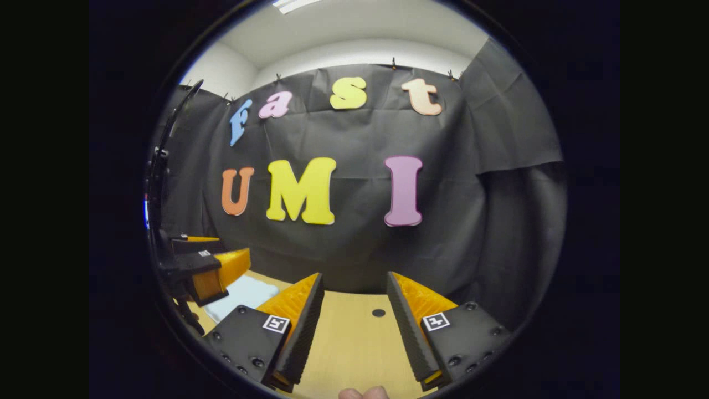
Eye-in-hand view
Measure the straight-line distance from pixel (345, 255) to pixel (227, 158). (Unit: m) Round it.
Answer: Approximately 0.96 m
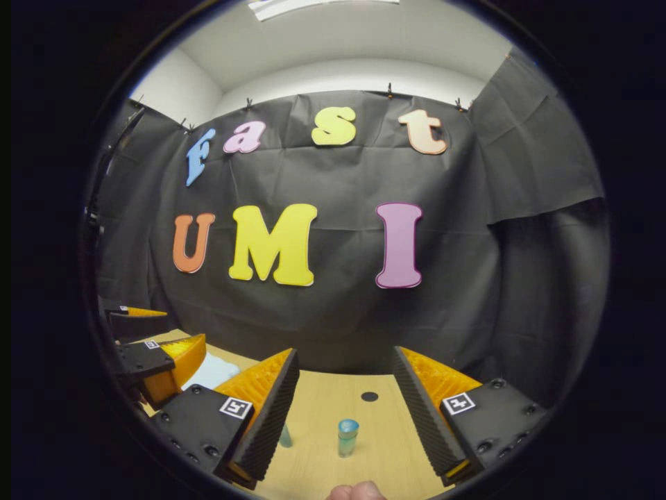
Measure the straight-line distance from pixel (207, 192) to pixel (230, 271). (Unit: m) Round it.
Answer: Approximately 0.45 m
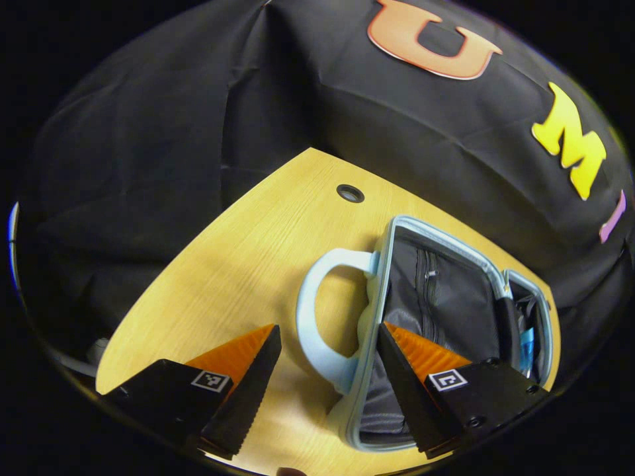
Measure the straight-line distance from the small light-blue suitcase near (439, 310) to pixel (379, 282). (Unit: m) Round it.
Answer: Approximately 0.10 m
